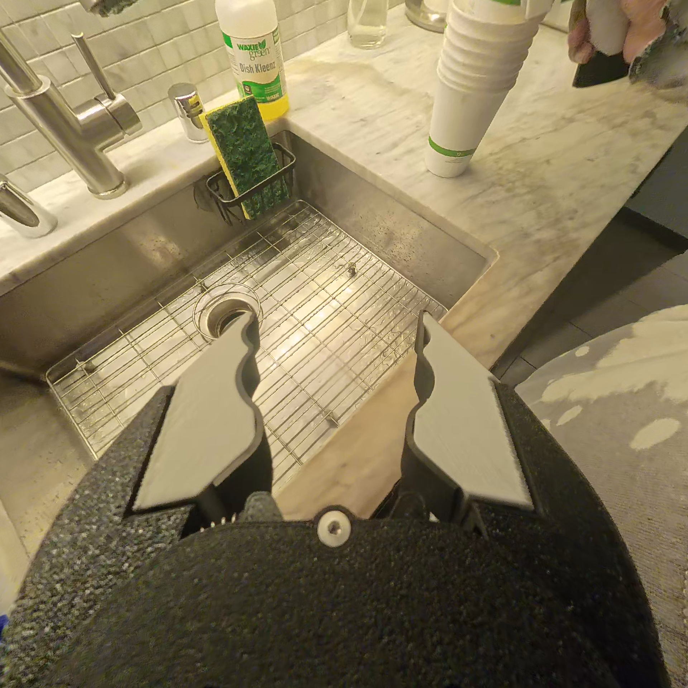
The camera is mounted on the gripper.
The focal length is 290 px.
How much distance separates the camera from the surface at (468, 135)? The depth of the surface at (468, 135) is 14.6 in.
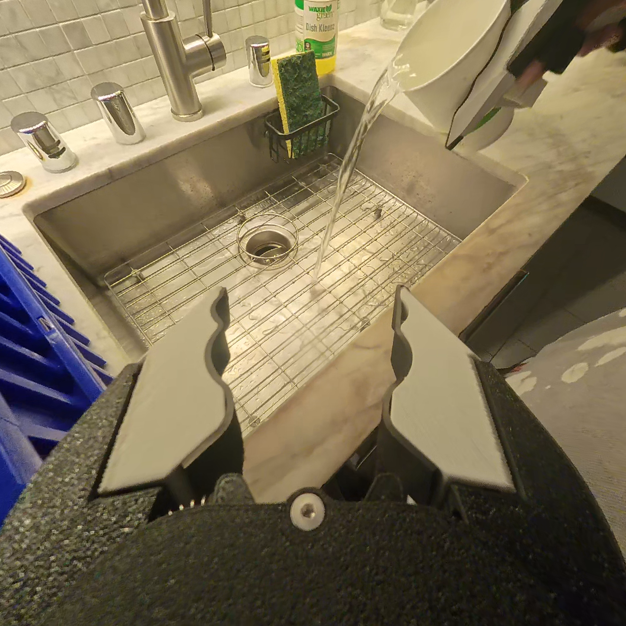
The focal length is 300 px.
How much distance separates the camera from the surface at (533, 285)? The depth of the surface at (533, 285) is 56.3 in.
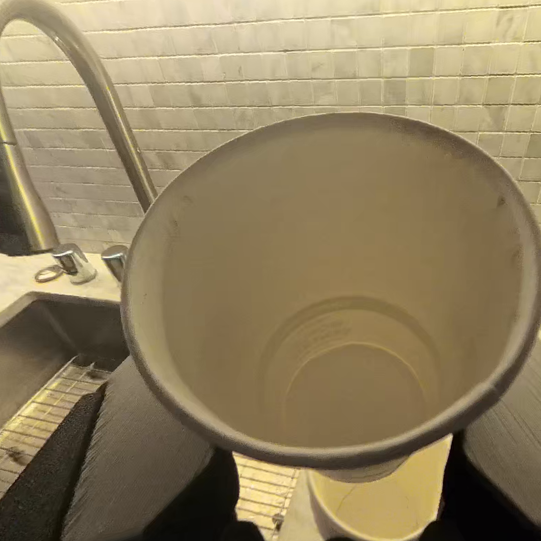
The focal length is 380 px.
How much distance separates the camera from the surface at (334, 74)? The depth of the surface at (334, 74) is 18.4 in.
